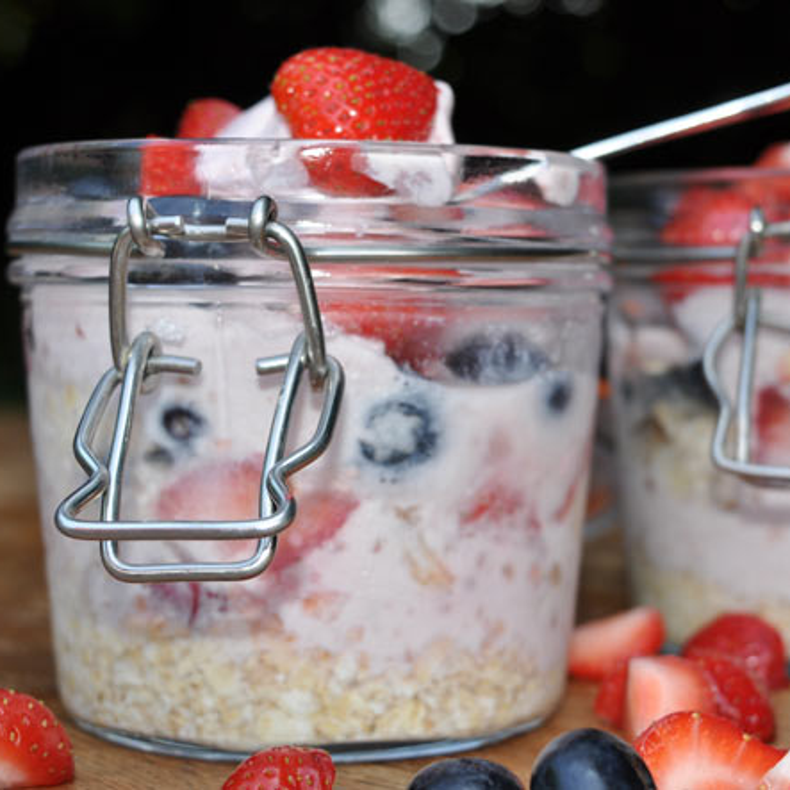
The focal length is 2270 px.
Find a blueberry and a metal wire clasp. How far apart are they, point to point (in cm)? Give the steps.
Blueberry: at (496, 359), depth ≈ 35.6 cm
Metal wire clasp: at (141, 377), depth ≈ 34.0 cm
Gap in the image plane ≈ 5.3 cm
Depth gap = 35.6 − 34.0 = 1.6 cm
Straight-line distance = √(gap in the image plane² + depth gap²) = √(5.3² + 1.6²) = 5.5 cm
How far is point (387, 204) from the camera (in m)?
0.35
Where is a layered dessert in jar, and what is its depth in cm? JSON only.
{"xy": [395, 473], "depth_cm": 34.9}
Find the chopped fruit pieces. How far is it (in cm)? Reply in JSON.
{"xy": [353, 97], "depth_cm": 35.5}
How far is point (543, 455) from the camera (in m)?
0.37
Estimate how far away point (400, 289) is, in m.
0.35
